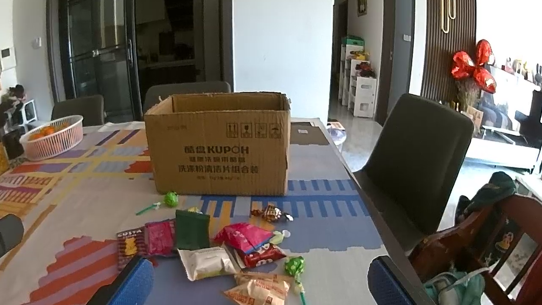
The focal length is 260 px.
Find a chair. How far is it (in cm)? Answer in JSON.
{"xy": [419, 163], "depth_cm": 70.1}
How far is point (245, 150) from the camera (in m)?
0.403
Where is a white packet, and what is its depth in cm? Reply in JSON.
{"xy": [206, 262], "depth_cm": 28.1}
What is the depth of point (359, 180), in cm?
94.8
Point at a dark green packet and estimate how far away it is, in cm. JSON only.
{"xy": [192, 231], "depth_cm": 34.4}
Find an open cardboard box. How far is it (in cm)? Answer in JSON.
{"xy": [219, 151], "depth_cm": 40.5}
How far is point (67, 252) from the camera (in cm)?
30.8
